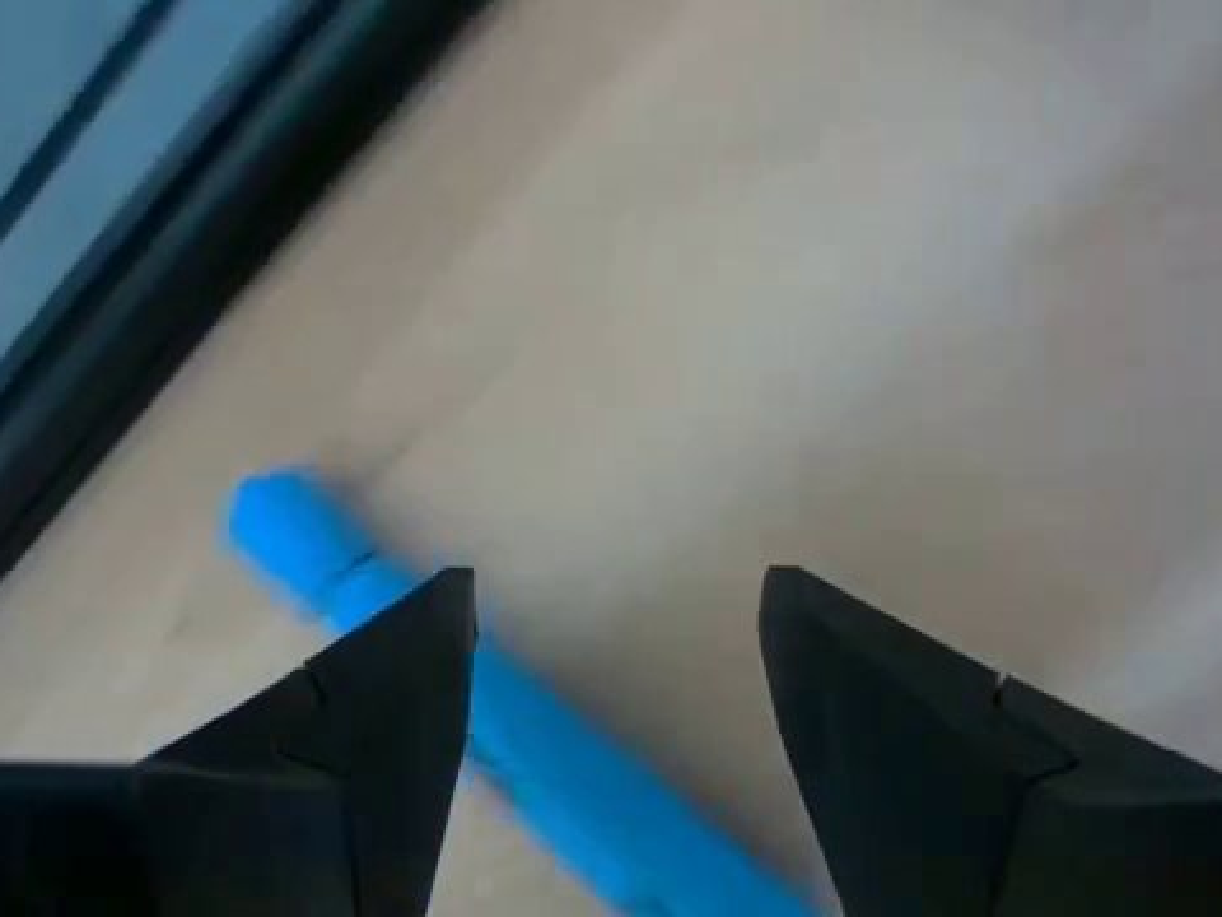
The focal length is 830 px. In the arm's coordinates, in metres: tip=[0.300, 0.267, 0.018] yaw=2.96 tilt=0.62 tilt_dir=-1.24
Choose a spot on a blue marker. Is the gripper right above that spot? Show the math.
Blue marker: at (625, 831)
Where the gripper would land: (635, 611)
Gap right in the picture ≈ -0.001 m
Gap up in the picture ≈ -0.032 m
Picture right, in the arm's axes = (cos(yaw), sin(yaw)) = (cos(2.96), sin(2.96)) = (-0.984, 0.181)
Picture up, in the arm's axes = (-sin(yaw), cos(yaw)) = (-0.181, -0.984)
Move = gap right × picture right + gap up × picture up = -0.001 × (-0.984, 0.181) + (-0.032) × (-0.181, -0.984) = (0.007, 0.031) m
Goal = tip + move = (0.300, 0.267) + (0.007, 0.031) = (0.307, 0.298) m
Length of the move = √(0.007² + 0.031²) = 0.032 m
Lined up (within 0.02 m)? 0.032 ≥ 0.02, so no
